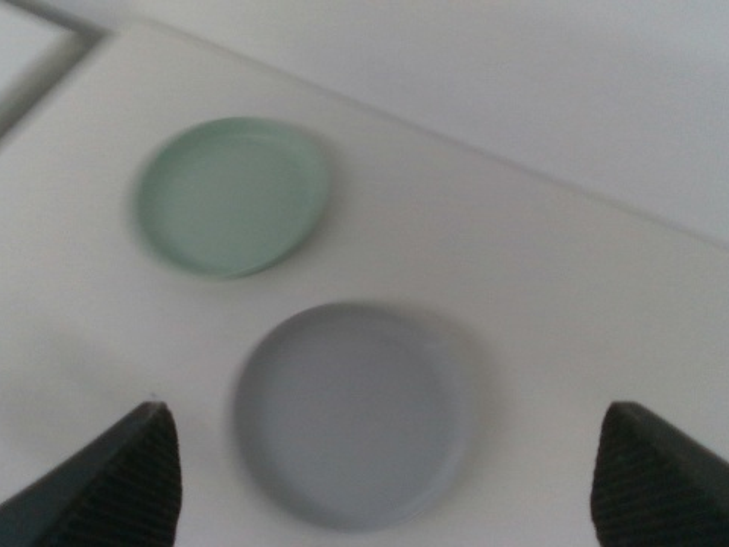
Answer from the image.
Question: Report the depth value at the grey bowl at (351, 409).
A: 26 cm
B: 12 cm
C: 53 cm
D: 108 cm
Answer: C: 53 cm

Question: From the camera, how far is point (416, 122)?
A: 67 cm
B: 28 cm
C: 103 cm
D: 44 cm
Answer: A: 67 cm

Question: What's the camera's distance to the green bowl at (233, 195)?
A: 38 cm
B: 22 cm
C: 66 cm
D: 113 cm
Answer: C: 66 cm

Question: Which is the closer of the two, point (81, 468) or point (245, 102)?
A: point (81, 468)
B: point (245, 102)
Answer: A: point (81, 468)

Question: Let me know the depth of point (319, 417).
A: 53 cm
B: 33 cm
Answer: A: 53 cm

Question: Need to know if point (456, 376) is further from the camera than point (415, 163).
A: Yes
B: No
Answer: B: No

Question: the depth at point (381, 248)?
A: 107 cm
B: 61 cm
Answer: B: 61 cm

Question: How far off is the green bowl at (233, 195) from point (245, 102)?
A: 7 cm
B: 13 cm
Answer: B: 13 cm

